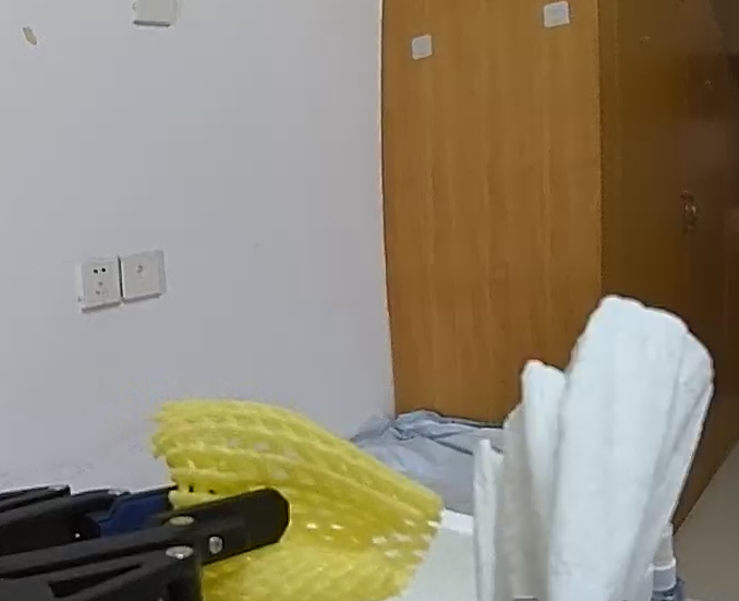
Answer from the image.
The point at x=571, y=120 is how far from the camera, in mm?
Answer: roughly 1376 mm
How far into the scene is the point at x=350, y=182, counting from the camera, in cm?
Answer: roughly 164.5 cm
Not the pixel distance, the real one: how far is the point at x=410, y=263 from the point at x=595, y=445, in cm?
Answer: roughly 159.0 cm
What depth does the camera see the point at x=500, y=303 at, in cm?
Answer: roughly 154.6 cm
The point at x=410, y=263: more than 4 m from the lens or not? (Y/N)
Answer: N
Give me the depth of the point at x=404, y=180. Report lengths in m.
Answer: roughly 1.688 m
